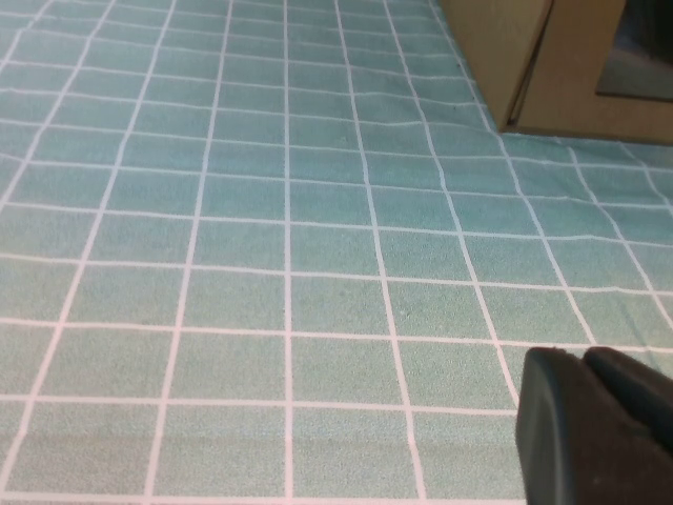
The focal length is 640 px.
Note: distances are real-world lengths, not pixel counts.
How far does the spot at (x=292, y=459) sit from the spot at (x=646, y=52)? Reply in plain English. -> Approximately 13.0 inches.
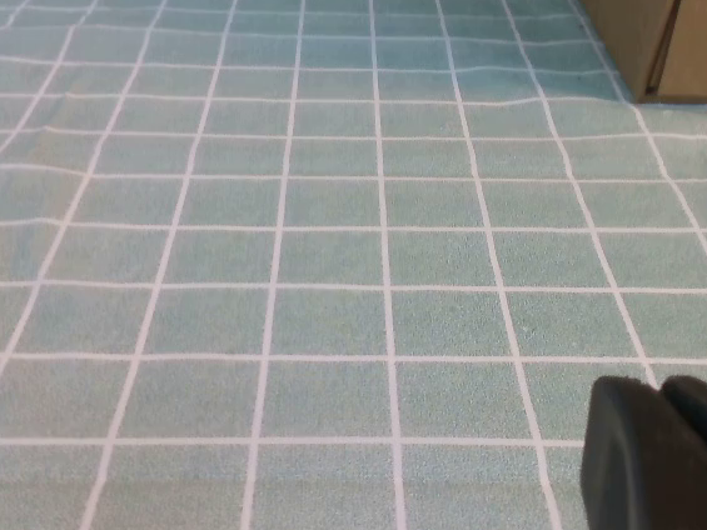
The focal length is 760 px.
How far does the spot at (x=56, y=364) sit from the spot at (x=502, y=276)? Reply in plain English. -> Approximately 6.9 inches.
